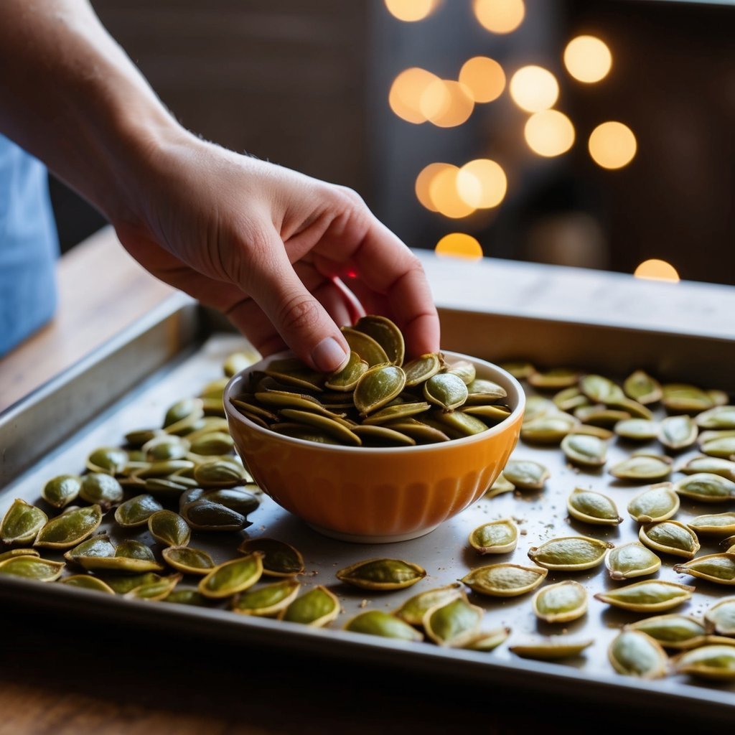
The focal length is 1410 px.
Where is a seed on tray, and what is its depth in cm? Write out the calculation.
Location: (381, 574)
Edge pixels: (336, 575), (425, 573)
Size in the image = sqrt((425 - 336)^2 + (575 - 573)^2) = 89 px
Real size ≈ 3.0 cm
Distance = focal length * real size / size in the image = 1410 * 3.0 / 89 = 47.5 cm
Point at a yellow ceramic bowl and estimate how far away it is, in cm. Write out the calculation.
Location: (376, 472)
Edge pixels: (253, 475), (504, 464)
Size in the image = sqrt((504 - 253)^2 + (475 - 464)^2) = 251 px
Real size ≈ 8.7 cm
Distance = focal length * real size / size in the image = 1410 * 8.7 / 251 = 48.9 cm
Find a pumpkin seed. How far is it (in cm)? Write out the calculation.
Location: (647, 595)
Edge pixels: (595, 598), (694, 590)
Size in the image = sqrt((694 - 595)^2 + (598 - 590)^2) = 99 px
Real size ≈ 3.3 cm
Distance = focal length * real size / size in the image = 1410 * 3.3 / 99 = 47.0 cm
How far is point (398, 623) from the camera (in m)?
0.450
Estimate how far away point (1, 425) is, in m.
0.557
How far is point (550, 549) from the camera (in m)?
0.498
